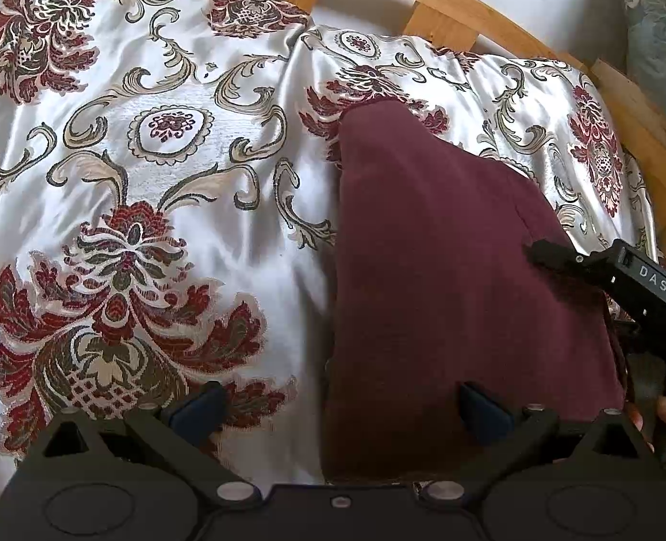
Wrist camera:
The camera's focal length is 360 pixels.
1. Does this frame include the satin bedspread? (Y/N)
Y
